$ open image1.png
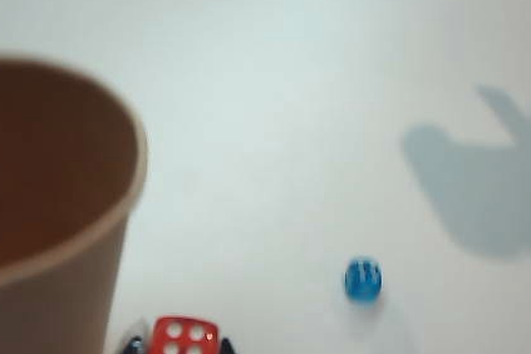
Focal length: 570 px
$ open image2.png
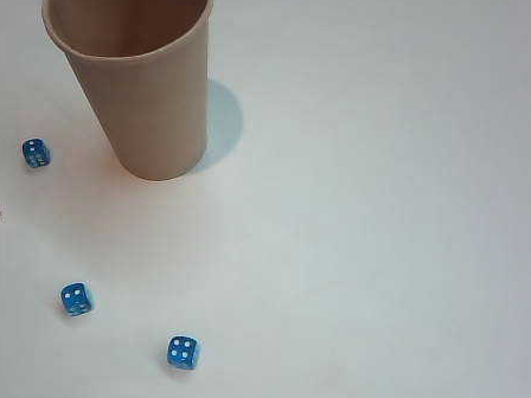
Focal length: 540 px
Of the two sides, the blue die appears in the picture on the left.
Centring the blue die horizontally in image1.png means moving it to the left.
